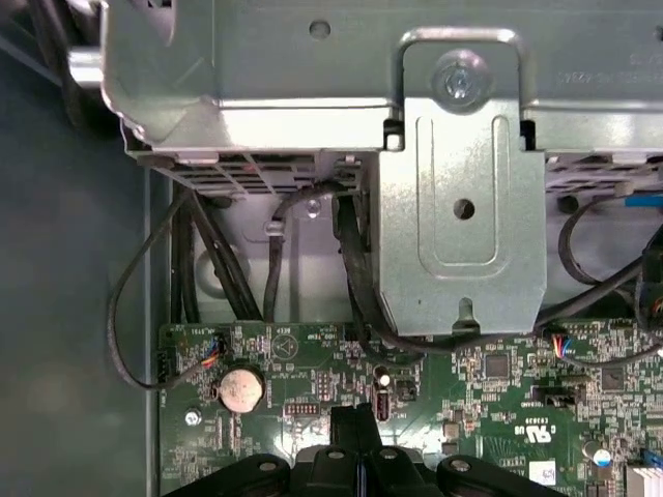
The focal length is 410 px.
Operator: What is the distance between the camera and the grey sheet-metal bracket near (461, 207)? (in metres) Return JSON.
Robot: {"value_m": 0.117}
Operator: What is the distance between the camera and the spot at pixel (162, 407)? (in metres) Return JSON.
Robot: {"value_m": 0.195}
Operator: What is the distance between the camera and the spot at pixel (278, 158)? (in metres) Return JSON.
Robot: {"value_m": 0.131}
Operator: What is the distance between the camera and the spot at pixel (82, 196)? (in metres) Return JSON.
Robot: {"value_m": 0.140}
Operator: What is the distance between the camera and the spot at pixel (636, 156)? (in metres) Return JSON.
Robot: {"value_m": 0.124}
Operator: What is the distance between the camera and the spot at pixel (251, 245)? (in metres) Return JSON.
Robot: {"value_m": 0.214}
